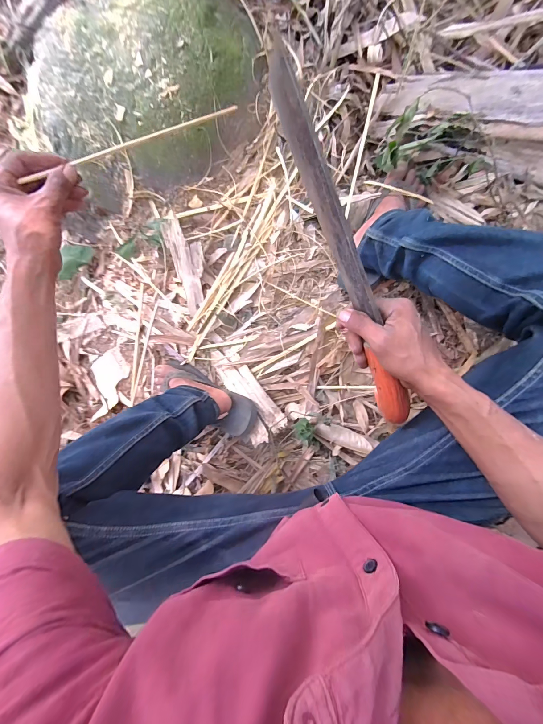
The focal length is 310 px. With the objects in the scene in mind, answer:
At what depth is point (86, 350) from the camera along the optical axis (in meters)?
0.788

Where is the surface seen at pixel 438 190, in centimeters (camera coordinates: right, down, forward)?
(31.8, -32.7, 58.4)

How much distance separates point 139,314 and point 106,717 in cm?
66.4

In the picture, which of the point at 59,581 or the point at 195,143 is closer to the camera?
the point at 59,581

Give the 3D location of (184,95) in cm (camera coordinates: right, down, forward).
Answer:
(-15.8, -48.2, 55.4)

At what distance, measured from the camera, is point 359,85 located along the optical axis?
2.070 ft

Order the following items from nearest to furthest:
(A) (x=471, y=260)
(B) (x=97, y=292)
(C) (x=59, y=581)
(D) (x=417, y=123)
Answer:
(C) (x=59, y=581) → (A) (x=471, y=260) → (D) (x=417, y=123) → (B) (x=97, y=292)

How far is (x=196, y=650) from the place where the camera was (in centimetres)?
16.1

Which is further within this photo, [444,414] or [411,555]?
[444,414]

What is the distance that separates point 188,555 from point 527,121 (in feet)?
2.716

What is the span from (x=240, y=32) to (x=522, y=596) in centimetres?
87.3

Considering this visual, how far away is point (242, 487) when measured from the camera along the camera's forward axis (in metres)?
0.634

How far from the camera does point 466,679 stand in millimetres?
126

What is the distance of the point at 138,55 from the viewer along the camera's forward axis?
1.758 ft

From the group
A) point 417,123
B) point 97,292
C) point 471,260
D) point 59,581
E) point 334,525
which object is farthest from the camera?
point 97,292

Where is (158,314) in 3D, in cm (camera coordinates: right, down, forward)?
(-26.0, -10.9, 70.3)

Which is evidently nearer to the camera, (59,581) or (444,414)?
(59,581)

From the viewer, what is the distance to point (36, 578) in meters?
0.195

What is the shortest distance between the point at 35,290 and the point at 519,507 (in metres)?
0.513

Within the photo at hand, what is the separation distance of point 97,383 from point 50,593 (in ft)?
2.274

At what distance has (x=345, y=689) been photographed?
11.4 cm

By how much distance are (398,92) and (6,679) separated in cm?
85.4

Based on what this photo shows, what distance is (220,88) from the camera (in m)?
0.568
